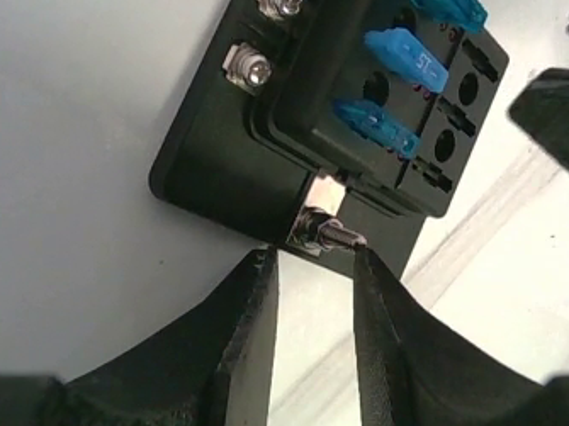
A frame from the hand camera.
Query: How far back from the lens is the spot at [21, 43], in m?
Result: That's 0.105 m.
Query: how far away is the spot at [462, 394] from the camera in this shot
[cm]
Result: 7.1 cm from the camera.
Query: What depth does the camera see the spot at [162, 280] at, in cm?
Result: That's 13.7 cm.
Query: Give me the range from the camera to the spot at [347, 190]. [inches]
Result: The depth is 6.2 in.
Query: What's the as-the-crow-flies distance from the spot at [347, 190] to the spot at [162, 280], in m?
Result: It's about 0.049 m.
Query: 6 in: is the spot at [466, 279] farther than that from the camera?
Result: yes
